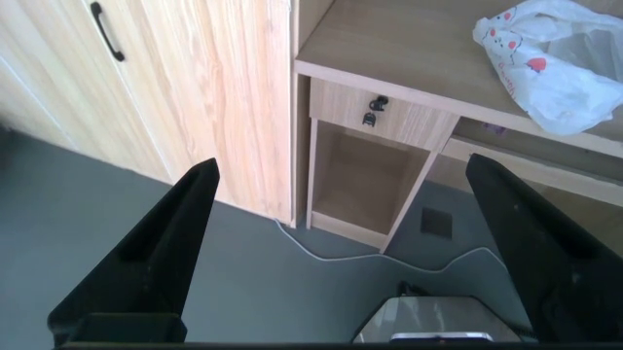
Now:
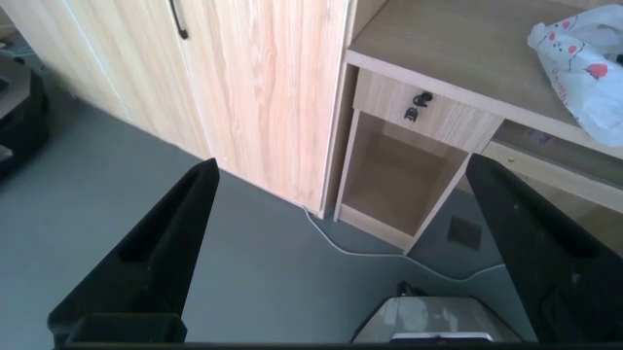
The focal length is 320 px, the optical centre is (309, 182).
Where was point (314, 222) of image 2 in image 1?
[288, 232]
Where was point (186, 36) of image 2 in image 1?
[122, 58]
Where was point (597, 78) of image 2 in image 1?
[538, 71]
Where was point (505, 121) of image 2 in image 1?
[461, 118]
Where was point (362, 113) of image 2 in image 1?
[320, 121]
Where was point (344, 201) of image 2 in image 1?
[314, 209]
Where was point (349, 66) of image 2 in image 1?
[300, 76]
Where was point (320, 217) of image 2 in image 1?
[293, 226]
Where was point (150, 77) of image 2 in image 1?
[90, 102]
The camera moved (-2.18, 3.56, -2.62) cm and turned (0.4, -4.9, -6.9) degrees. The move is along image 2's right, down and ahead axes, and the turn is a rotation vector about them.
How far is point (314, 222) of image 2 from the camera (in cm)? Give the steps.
Match in image 1: (288, 232)
Lens distortion: small
Corrected for the turn = (288, 232) rotated by (-0.4, 4.9, 6.9) degrees = (309, 233)
Shift in y = 233 - 222 = 11 px
Pixels from centre = 233 - 182 = 51 px
Depth = (focal length * move down - pixels from centre * move ahead) / shift = (320 * 3.56 - 51 * (-2.62)) / 11 = (1139.2 - (-133.62)) / 11 = 1272.82 / 11 = 115.7 cm
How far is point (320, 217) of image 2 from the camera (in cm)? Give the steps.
Match in image 1: (293, 226)
Lens distortion: small
Corrected for the turn = (293, 226) rotated by (-0.4, 4.9, 6.9) degrees = (315, 228)
Shift in y = 228 - 217 = 11 px
Pixels from centre = 228 - 182 = 46 px
Depth = (focal length * move down - pixels from centre * move ahead) / shift = (320 * 3.56 - 46 * (-2.62)) / 11 = (1139.2 - (-120.52)) / 11 = 1259.72 / 11 = 114.5 cm
